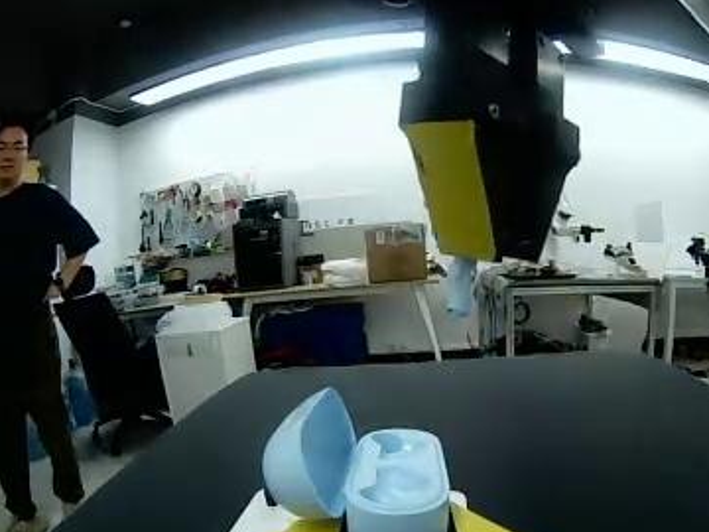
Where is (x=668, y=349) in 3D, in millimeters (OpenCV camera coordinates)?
(2184, 486, 2262)

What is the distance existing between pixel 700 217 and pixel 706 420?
10.878 feet

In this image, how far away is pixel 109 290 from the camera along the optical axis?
123.73 inches

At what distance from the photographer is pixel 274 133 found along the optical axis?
324.4 cm

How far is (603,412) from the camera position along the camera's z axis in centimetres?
36.8

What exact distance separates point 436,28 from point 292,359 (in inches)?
110.51

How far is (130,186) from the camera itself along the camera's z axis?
3504 millimetres

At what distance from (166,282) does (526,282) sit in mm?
2781

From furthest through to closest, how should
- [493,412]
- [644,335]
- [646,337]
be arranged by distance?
[644,335]
[646,337]
[493,412]

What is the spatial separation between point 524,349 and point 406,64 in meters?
2.362

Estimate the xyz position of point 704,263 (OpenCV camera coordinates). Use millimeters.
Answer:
(2435, -164, 2190)

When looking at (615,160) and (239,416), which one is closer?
(239,416)

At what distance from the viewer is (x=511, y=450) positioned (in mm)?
323

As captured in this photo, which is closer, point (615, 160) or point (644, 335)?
point (644, 335)

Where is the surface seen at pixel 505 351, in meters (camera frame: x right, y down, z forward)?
(0.906, 0.501, 2.351)

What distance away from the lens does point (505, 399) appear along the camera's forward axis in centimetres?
44.4

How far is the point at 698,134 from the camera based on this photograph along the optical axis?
252.2cm

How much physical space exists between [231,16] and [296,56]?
70.2 cm

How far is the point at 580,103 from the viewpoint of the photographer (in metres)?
2.732

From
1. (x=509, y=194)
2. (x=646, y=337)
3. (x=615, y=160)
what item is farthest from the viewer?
(x=615, y=160)

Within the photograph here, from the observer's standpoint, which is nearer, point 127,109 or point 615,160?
point 615,160

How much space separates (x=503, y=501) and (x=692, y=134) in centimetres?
377.4

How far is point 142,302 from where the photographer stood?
3.022 metres
